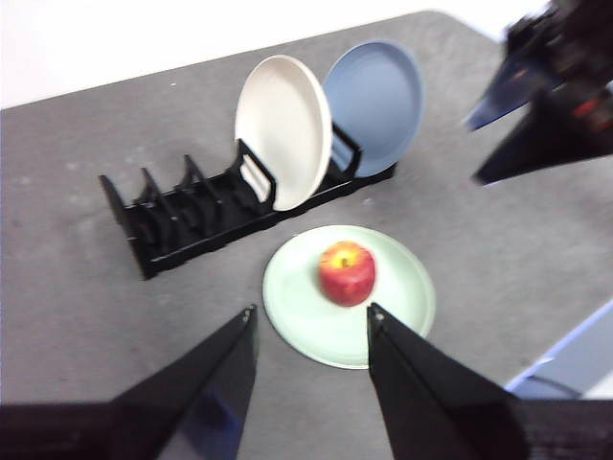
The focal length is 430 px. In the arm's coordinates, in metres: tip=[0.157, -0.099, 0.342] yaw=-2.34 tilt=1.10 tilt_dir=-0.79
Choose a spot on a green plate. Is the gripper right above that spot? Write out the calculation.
Green plate: at (327, 331)
Where the gripper would land: below the picture
Gap right in the picture ≈ 0.030 m
Gap up in the picture ≈ 0.185 m
Picture right, in the arm's axes = (cos(yaw), sin(yaw)) = (cos(-2.34), sin(-2.34)) = (-0.696, -0.718)
Picture up, in the arm's axes = (-sin(yaw), cos(yaw)) = (0.718, -0.696)
Move = gap right × picture right + gap up × picture up = 0.030 × (-0.696, -0.718) + 0.185 × (0.718, -0.696) = (0.112, -0.150) m
New position = tip + move = (0.157, -0.099) + (0.112, -0.150) = (0.269, -0.249) m
Length of the move = √(0.112² + (-0.150)²) = 0.187 m
Lined up (within 0.02 m)? 0.187 ≥ 0.02, so no
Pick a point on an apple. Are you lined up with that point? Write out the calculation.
Apple: at (346, 264)
Where the gripper would land: below the picture
Gap right in the picture ≈ 0.048 m
Gap up in the picture ≈ 0.236 m
Picture right, in the arm's axes = (cos(yaw), sin(yaw)) = (cos(-2.34), sin(-2.34)) = (-0.696, -0.718)
Picture up, in the arm's axes = (-sin(yaw), cos(yaw)) = (0.718, -0.696)
Move = gap right × picture right + gap up × picture up = 0.048 × (-0.696, -0.718) + 0.236 × (0.718, -0.696) = (0.136, -0.199) m
New position = tip + move = (0.157, -0.099) + (0.136, -0.199) = (0.293, -0.298) m
Length of the move = √(0.136² + (-0.199)²) = 0.241 m
Lined up (within 0.02 m)? 0.241 ≥ 0.02, so no
